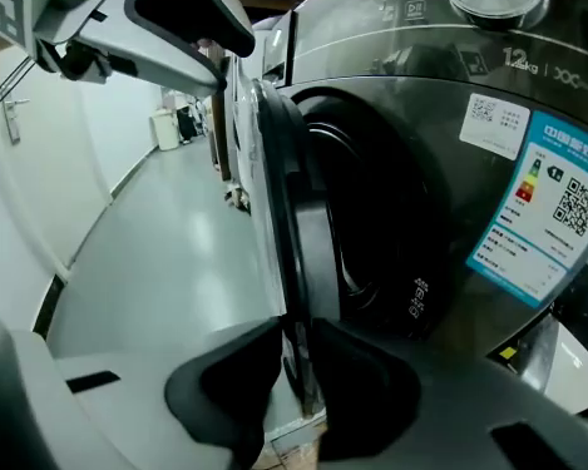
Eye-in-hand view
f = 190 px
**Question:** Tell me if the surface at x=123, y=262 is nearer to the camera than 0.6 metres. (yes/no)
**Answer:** no

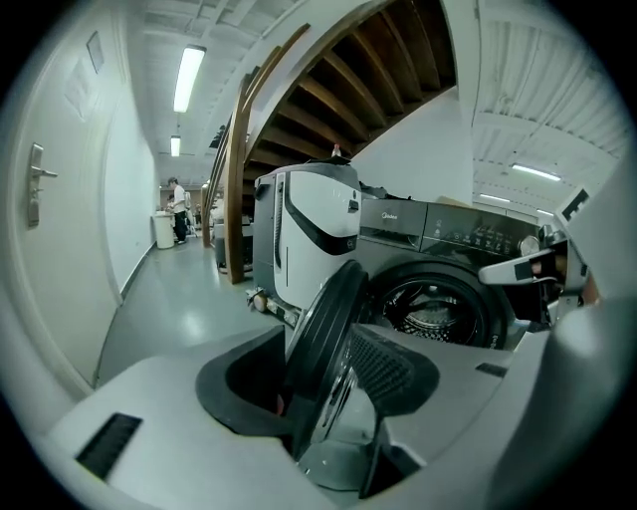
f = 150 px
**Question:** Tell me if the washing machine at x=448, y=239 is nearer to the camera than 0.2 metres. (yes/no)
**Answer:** no

